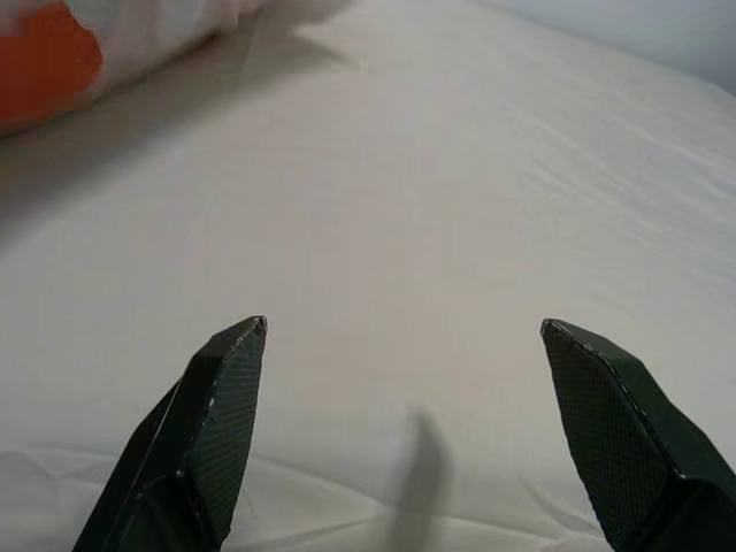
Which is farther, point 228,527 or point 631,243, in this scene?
point 631,243

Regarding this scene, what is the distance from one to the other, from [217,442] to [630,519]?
68 millimetres

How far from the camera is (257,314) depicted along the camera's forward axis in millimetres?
167

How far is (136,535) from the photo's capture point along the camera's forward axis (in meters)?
0.061

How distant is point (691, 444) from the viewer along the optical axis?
6.8 centimetres

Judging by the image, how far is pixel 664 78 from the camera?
2.328 ft

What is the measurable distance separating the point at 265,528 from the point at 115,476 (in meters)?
0.087

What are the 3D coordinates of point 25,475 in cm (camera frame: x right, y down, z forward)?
(-9.5, 5.7, 12.8)

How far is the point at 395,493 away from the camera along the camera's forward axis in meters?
0.152

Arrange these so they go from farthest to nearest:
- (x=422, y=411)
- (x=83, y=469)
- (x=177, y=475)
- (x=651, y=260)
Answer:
(x=651, y=260), (x=422, y=411), (x=83, y=469), (x=177, y=475)

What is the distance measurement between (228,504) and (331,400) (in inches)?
3.12

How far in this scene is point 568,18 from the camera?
0.829 m

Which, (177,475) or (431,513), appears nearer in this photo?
(177,475)

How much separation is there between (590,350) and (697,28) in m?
1.047

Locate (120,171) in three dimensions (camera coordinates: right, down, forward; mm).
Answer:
(-112, -43, 209)

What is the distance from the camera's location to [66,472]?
0.129 metres

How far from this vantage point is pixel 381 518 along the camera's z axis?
5.80 inches

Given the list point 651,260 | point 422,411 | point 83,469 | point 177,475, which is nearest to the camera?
point 177,475

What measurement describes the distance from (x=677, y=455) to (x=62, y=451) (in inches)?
5.82

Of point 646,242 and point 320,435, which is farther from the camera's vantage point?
point 646,242

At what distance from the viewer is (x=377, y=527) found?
0.146 metres

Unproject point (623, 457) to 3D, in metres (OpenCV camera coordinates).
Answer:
(0.041, 0.031, 0.075)

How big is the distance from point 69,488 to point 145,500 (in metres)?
0.089
